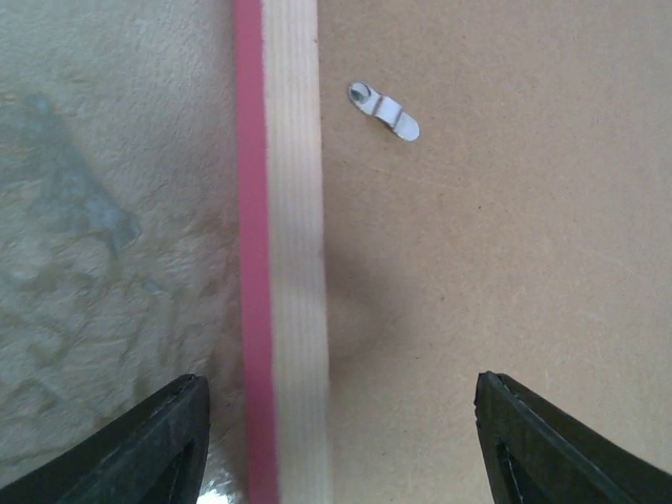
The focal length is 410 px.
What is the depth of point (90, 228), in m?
0.087
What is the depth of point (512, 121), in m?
0.161
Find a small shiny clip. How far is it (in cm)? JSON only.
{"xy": [376, 105], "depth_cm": 12.6}
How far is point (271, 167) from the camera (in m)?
0.102
